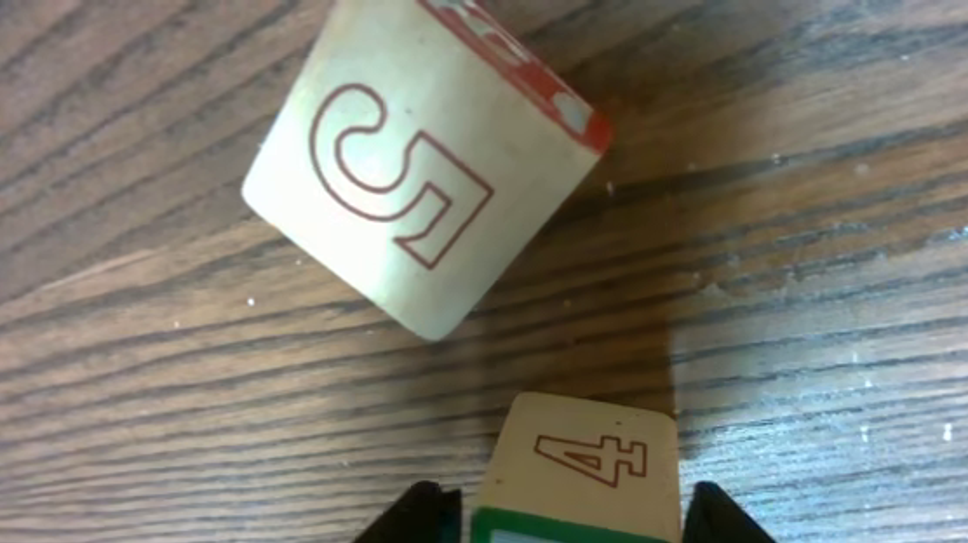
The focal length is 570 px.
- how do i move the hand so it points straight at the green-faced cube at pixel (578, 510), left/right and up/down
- 0.5 centimeters to the right and 1.1 centimeters up
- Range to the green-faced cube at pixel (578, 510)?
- 8.1 centimeters
